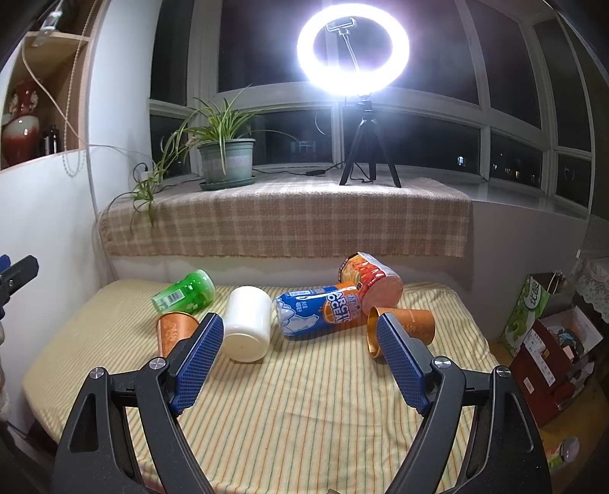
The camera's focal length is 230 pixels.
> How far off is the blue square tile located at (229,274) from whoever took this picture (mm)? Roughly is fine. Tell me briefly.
I can't tell, because I don't see any blue square tile.
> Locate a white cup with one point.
(247,323)
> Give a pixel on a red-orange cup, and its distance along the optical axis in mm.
(371,281), 328 mm
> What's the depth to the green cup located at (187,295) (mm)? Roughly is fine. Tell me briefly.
The green cup located at (187,295) sits about 372 mm away.
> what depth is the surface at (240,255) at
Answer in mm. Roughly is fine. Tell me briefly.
Maybe 475 mm.
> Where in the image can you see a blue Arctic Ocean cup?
(318,312)
